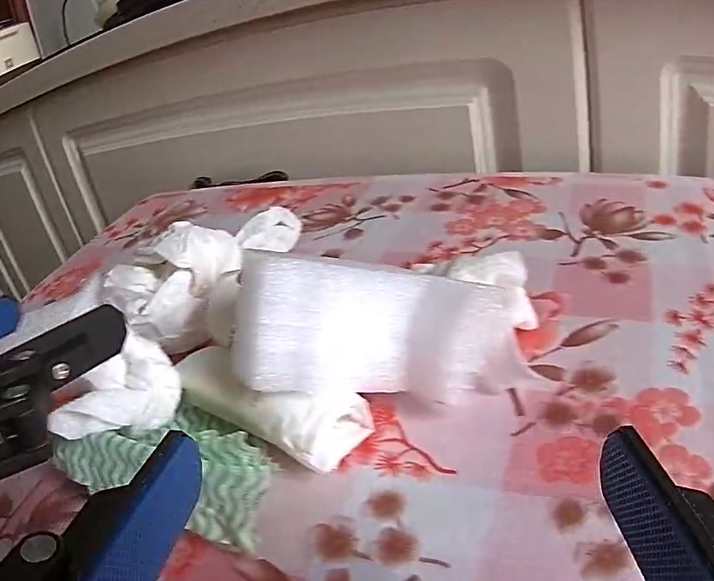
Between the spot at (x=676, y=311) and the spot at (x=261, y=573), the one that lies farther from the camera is the spot at (x=676, y=311).
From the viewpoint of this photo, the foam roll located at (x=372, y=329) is 21.7 cm away.
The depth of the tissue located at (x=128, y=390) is 21.9 cm.
